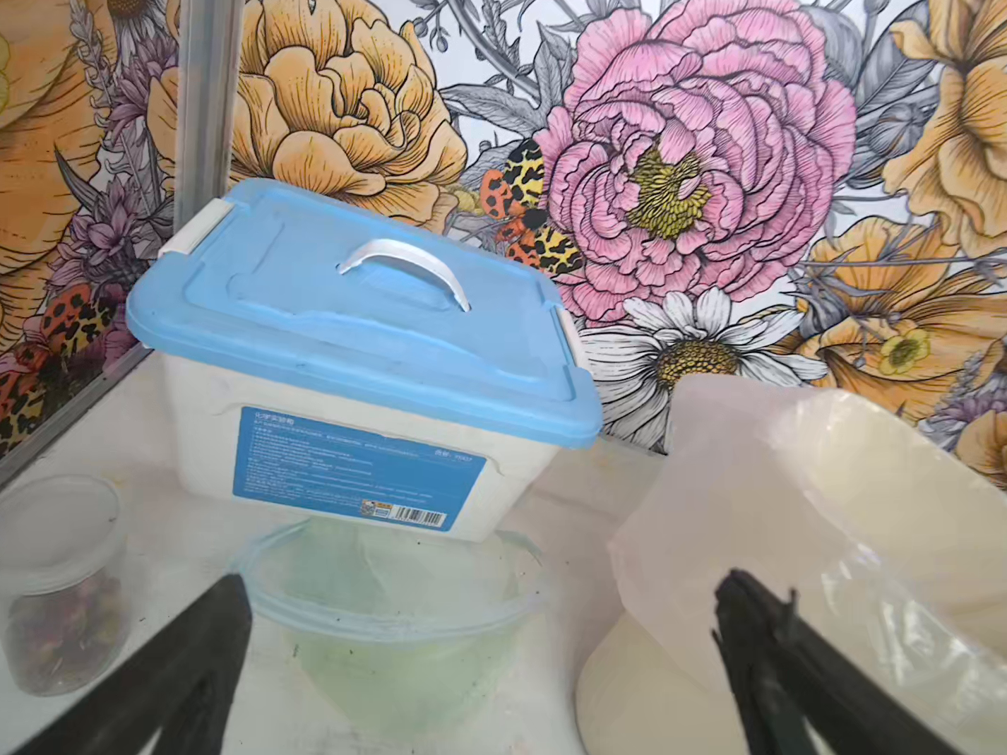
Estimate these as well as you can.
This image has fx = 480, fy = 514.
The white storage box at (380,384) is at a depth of 30.2 cm.
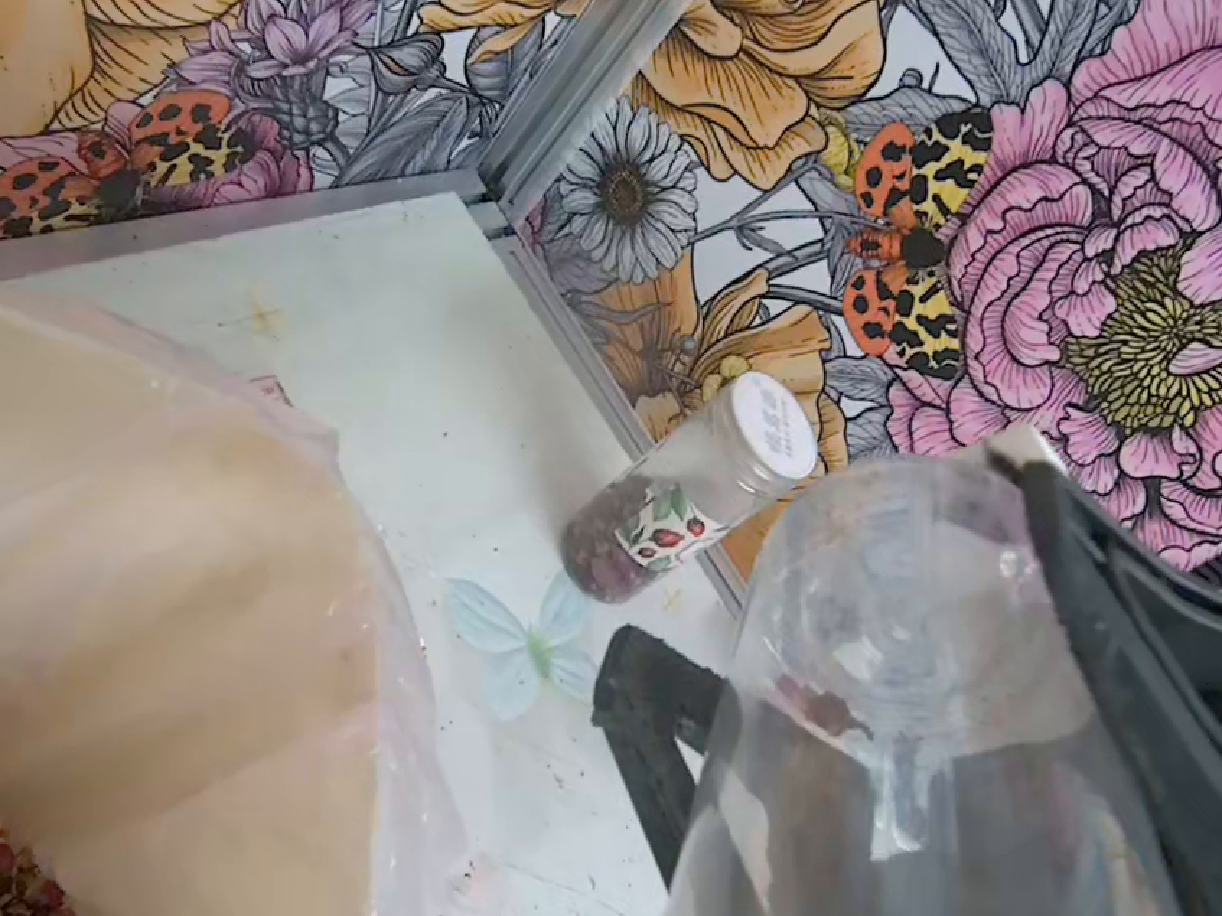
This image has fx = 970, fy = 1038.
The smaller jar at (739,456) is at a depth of 52.2 cm.
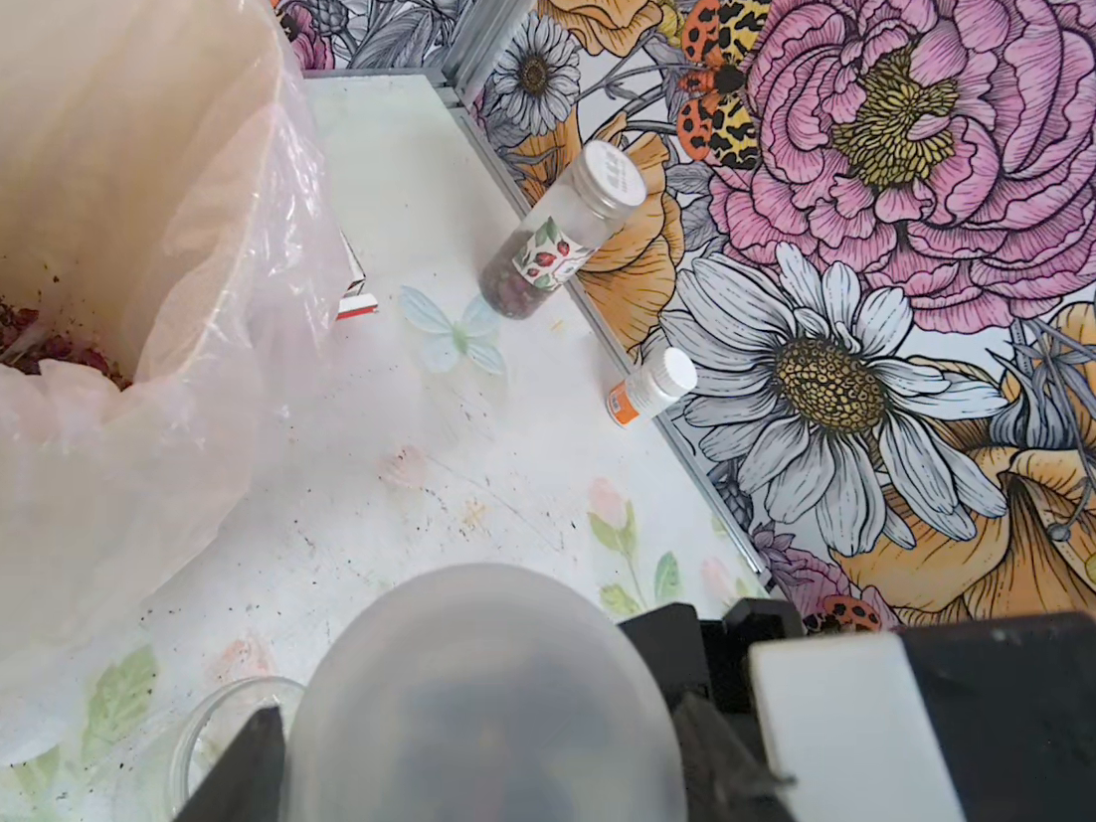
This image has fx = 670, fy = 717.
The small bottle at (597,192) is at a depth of 53.7 cm.
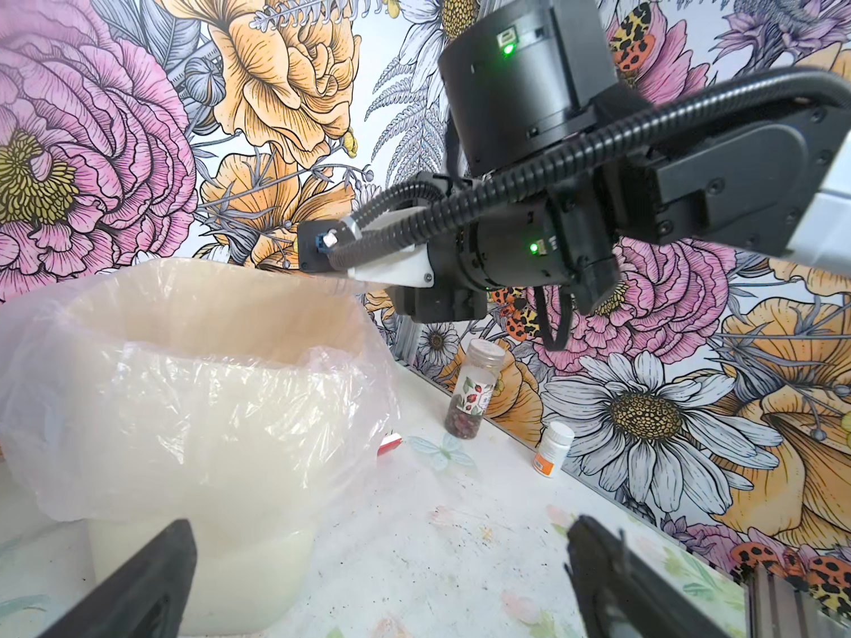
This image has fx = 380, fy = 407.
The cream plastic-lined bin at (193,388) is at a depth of 22.0 cm.
